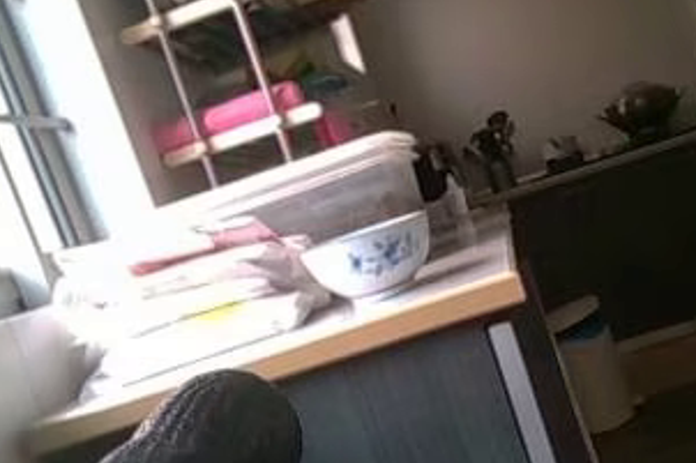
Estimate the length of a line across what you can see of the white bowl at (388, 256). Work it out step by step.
Physical size ≈ 10.4 cm
Endpoints: (318, 282), (429, 242)
Apparent size = √((429 − 318)² + (282 − 242)²) = 118 px
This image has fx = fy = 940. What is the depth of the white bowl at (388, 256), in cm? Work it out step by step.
Distance = focal length × physical size / apparent size = 940 × 10.4 / 118 = 82.8 cm
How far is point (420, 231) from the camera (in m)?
0.83
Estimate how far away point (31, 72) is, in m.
1.14
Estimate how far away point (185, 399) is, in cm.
9.0
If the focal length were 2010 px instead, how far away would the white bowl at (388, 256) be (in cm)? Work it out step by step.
Distance = focal length × physical size / apparent size = 2010 × 10.4 / 118 = 177.2 cm
